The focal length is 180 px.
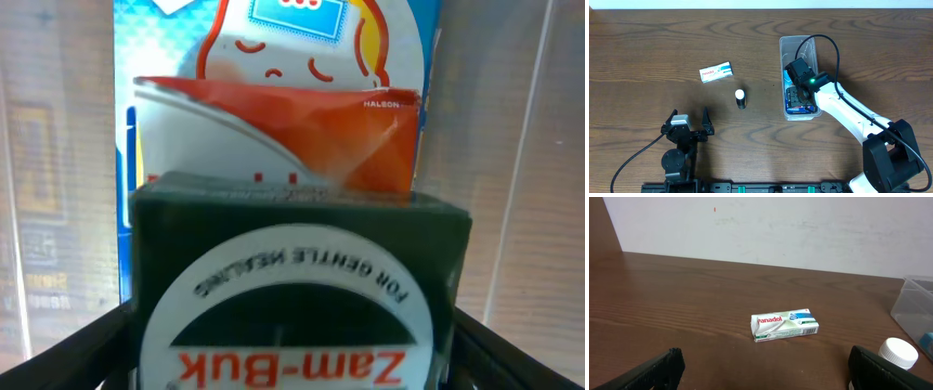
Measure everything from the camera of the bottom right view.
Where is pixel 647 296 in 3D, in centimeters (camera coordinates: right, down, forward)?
(-27.2, 0.5, 41.0)

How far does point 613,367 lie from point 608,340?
66 mm

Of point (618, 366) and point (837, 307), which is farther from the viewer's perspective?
point (837, 307)

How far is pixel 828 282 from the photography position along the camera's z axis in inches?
21.22

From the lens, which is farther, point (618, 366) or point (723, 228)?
point (723, 228)

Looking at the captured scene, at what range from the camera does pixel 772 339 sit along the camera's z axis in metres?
0.319

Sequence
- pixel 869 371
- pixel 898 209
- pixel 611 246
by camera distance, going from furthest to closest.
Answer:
pixel 611 246 → pixel 898 209 → pixel 869 371

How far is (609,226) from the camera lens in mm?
579

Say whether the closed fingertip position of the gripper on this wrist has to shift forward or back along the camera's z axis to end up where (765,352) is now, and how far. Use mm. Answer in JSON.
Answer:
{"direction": "forward", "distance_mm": 201}

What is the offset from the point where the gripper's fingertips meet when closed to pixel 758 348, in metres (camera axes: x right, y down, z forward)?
(-0.006, 0.062, 0.206)

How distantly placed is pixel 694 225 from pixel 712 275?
0.597 feet

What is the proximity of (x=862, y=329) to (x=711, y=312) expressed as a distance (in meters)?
0.321

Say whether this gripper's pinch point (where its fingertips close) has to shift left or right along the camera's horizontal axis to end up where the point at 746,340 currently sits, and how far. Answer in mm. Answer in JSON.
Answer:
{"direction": "left", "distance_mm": 28}

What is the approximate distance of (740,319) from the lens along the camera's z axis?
1.189 feet

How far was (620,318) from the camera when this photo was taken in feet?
1.122

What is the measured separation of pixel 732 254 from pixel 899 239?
1.730ft

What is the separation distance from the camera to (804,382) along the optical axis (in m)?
0.255

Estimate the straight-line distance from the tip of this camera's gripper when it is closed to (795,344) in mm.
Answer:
237

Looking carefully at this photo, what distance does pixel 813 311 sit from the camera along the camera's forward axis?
0.406 m

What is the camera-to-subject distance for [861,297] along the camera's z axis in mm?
472

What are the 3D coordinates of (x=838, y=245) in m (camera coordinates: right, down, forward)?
(0.239, -0.154, 0.551)

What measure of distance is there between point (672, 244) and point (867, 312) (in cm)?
62.9

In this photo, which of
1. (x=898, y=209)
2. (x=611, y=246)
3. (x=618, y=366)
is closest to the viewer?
(x=618, y=366)

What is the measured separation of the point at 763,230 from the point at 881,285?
41.2 centimetres

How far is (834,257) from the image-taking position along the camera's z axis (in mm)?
572

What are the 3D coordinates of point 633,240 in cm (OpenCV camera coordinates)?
(-45.5, -18.8, 60.8)

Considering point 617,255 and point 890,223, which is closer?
point 890,223
